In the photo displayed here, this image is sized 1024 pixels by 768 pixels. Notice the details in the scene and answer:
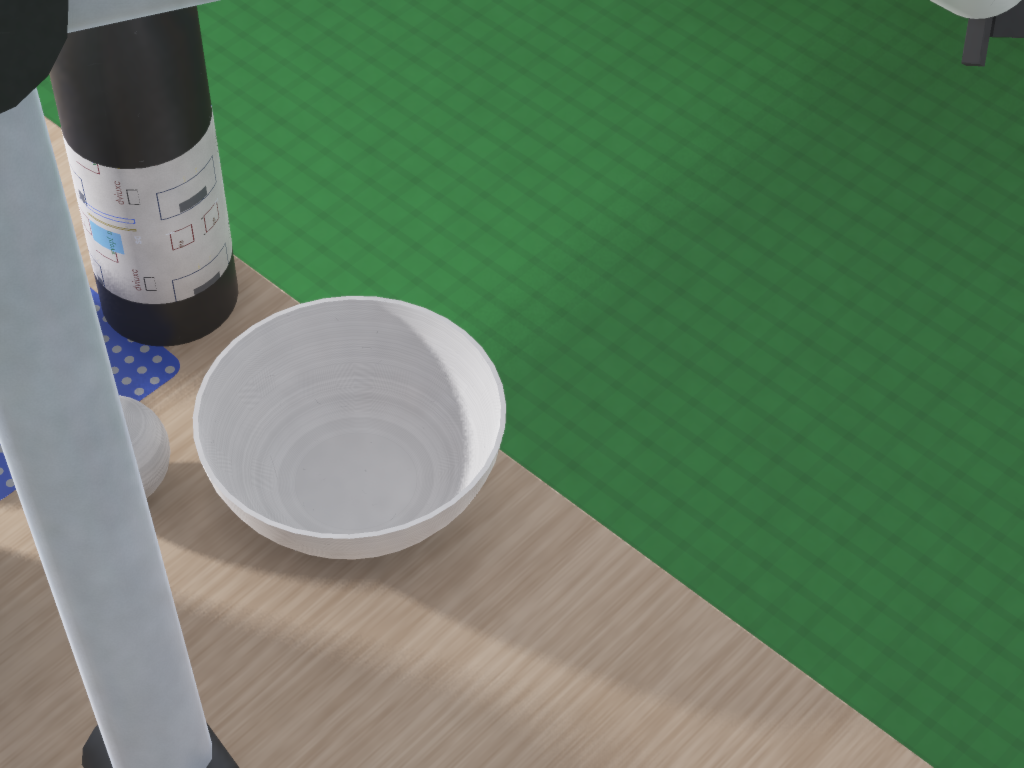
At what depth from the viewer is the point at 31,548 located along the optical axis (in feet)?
3.993

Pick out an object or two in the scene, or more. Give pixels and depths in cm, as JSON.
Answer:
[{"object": "bowl", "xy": [350, 425], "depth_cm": 126.9}]

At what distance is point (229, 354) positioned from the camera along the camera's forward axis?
1.225 meters

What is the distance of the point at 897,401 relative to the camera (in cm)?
236.8

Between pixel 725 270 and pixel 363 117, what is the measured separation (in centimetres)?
51.8

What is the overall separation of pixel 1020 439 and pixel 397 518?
1.276 meters

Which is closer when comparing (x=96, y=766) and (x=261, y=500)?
(x=96, y=766)

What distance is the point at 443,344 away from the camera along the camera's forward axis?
124.9cm

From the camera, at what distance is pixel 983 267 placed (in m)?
2.502

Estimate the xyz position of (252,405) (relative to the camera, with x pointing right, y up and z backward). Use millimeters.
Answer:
(-155, -13, -1248)

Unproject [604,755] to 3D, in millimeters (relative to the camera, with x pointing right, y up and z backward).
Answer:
(50, -201, -1130)

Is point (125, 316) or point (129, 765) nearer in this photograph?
point (129, 765)

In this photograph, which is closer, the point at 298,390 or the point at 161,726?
the point at 161,726

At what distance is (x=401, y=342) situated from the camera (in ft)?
4.143

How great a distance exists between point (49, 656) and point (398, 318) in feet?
0.930

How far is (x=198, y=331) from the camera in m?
1.315

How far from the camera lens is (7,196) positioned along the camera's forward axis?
0.644 metres

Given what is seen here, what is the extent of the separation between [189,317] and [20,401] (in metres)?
0.587
